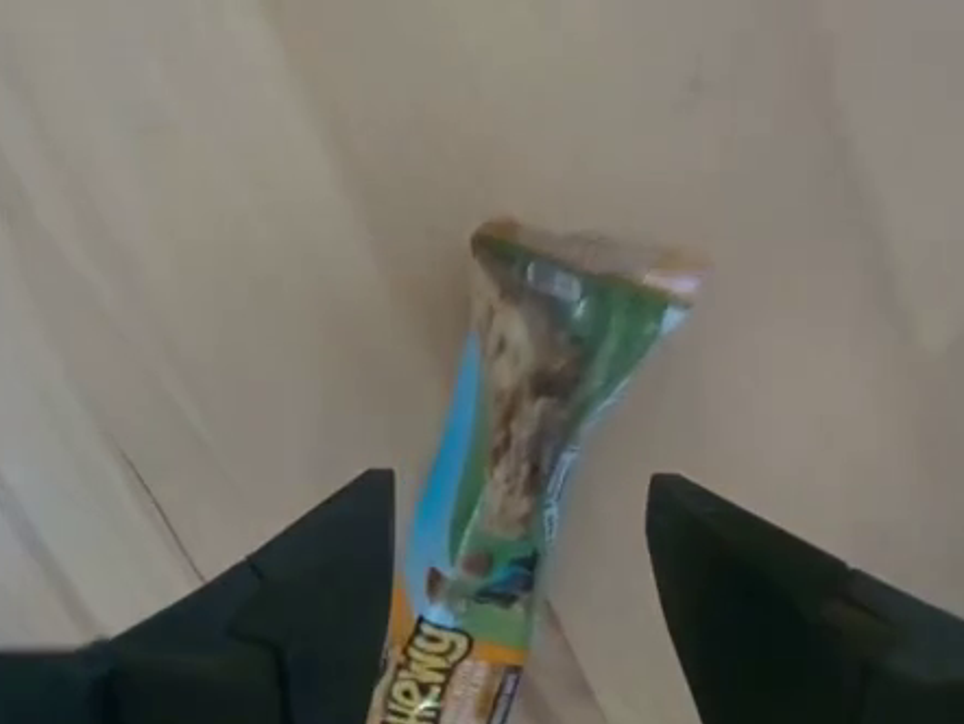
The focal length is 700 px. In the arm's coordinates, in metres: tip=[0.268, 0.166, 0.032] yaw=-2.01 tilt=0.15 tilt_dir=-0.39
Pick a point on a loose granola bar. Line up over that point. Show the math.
Loose granola bar: pixel (513, 498)
Where the gripper would land: (510, 446)
Gap right in the picture ≈ 0.002 m
Gap up in the picture ≈ -0.010 m
Picture right, in the arm's axes = (cos(yaw), sin(yaw)) = (cos(-2.01), sin(-2.01)) = (-0.425, -0.905)
Picture up, in the arm's axes = (-sin(yaw), cos(yaw)) = (0.905, -0.425)
Move = gap right × picture right + gap up × picture up = 0.002 × (-0.425, -0.905) + (-0.010) × (0.905, -0.425) = (-0.010, 0.002) m
Goal = tip + move = (0.268, 0.166) + (-0.010, 0.002) = (0.258, 0.168) m
Distance to move = √((-0.010)² + 0.002²) = 0.010 m
Lined up to begin with (within 0.02 m)? 0.010 < 0.02, so yes
